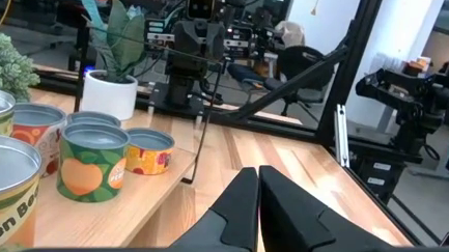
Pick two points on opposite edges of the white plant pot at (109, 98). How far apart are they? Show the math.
True size ≈ 9.4 cm
Edge pixels: (84, 89), (135, 100)
Size in pixels = √((135 - 84)² + (100 - 89)²) = 52 px
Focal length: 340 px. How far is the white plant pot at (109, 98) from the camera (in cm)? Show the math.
Distance from the camera = focal length × true size / size in pixels = 340 × 9.4 / 52 = 61.5 cm
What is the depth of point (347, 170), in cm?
69.6
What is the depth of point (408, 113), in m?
0.830
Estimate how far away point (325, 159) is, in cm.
73.2
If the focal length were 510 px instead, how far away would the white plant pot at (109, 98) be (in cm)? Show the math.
Distance from the camera = focal length × true size / size in pixels = 510 × 9.4 / 52 = 92.2 cm
